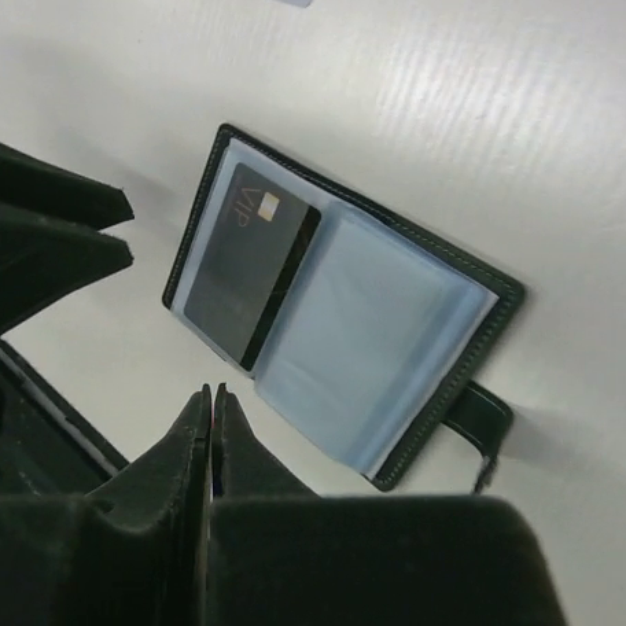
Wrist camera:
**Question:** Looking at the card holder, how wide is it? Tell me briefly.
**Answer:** About 10.2 cm.

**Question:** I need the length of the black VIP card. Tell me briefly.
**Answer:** 8.2 cm.

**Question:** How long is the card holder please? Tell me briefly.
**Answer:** Estimated 17.3 cm.

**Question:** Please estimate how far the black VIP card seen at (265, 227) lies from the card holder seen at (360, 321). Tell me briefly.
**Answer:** 6.2 cm or so.

